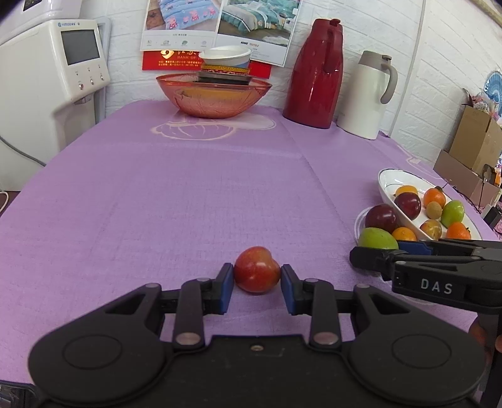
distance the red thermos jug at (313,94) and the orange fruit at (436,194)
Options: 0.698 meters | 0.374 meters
0.374 meters
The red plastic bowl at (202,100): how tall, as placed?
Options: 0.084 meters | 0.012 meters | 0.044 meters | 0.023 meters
0.084 meters
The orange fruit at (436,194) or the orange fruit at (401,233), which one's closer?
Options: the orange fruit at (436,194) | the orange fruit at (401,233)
the orange fruit at (401,233)
